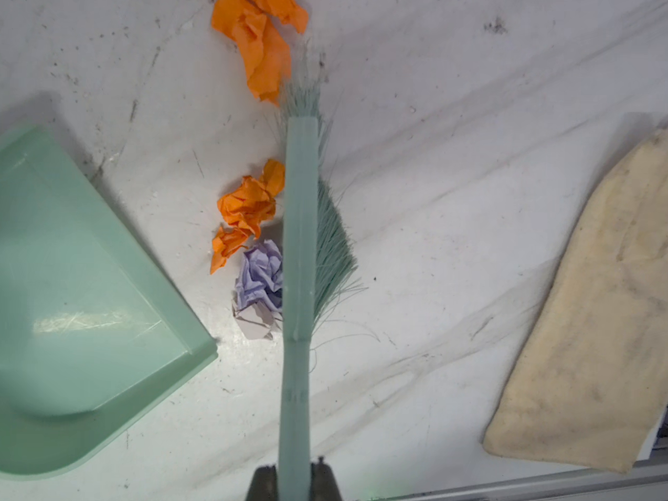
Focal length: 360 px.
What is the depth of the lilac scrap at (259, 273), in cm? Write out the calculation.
Physical span ≈ 3.2 cm
Edge pixels: (258, 300), (261, 242)
Span in pixels = sqrt((261 - 258)^2 + (300 - 242)^2) = 58 px
Distance from the camera = focal length * physical span / span in pixels = 360 * 3.2 / 58 = 19.9 cm
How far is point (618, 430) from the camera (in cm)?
27.7
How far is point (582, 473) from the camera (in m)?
0.30
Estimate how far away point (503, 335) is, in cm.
24.8
